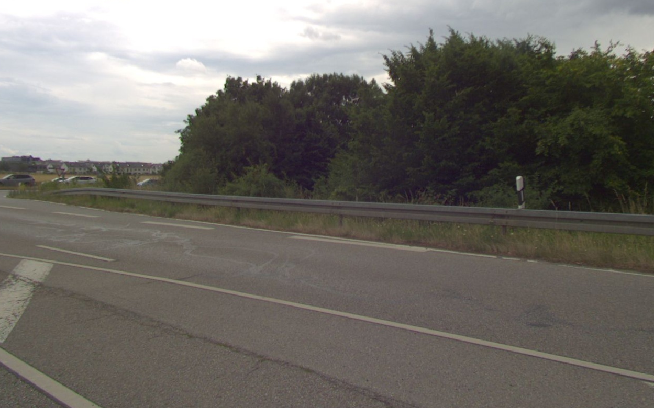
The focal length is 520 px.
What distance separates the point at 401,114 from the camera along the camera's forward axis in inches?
699

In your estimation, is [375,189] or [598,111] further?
[375,189]

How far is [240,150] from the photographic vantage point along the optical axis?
2506 centimetres

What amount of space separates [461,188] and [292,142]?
1422cm

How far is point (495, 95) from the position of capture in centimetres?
1841

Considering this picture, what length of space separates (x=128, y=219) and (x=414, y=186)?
369 inches

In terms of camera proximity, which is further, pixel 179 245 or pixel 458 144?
pixel 458 144

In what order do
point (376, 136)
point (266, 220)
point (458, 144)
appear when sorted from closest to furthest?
point (266, 220) → point (458, 144) → point (376, 136)

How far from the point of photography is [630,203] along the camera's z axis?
16050 millimetres

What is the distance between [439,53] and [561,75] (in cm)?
580

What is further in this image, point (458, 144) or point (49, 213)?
point (49, 213)

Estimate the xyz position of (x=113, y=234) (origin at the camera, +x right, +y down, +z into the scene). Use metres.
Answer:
(-5.05, 0.71, 12.26)

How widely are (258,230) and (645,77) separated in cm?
1296

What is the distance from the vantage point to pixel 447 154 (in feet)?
55.8

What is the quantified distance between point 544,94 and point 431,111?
150 inches

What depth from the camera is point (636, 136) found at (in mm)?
16456

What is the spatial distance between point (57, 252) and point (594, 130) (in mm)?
14305

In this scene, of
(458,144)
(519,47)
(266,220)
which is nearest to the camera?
(266,220)

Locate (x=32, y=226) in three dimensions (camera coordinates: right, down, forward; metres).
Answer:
(-8.28, 0.61, 14.39)

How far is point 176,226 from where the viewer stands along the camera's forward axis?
556 inches

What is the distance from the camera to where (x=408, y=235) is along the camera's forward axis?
10.4 m

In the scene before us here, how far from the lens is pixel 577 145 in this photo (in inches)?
616

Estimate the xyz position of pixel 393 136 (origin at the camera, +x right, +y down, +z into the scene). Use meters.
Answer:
(2.40, -2.41, 18.95)
